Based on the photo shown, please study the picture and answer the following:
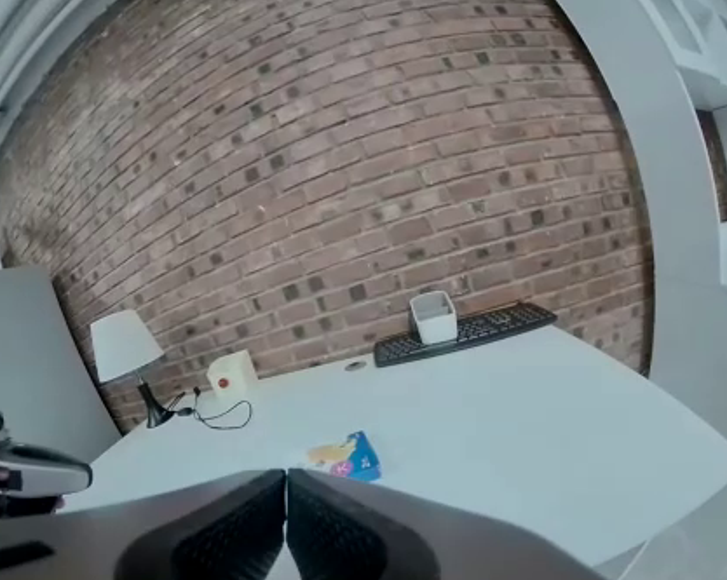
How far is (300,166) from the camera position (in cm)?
69.1

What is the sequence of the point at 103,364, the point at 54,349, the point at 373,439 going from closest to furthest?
the point at 373,439
the point at 103,364
the point at 54,349

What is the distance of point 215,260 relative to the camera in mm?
716

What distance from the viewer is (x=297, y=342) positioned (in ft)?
2.468

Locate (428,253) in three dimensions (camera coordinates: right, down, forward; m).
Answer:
(0.170, -0.097, 0.726)

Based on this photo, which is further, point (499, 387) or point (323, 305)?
point (323, 305)

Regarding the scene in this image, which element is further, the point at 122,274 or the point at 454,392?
the point at 122,274

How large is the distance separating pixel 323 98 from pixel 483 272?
24.77 inches

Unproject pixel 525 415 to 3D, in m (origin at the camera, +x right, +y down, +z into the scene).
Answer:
(0.237, 0.162, 0.336)

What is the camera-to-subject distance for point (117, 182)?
66.7 centimetres

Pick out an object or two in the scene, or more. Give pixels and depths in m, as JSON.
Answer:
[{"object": "box", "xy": [346, 460], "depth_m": 0.302}]

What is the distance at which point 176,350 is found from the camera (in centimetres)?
75.1

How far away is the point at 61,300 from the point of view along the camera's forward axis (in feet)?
2.333

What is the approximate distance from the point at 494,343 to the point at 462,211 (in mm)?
345

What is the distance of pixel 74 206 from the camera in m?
0.664

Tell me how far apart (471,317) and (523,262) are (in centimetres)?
21.9

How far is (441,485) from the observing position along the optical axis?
257 millimetres

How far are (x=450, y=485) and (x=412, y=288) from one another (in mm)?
529
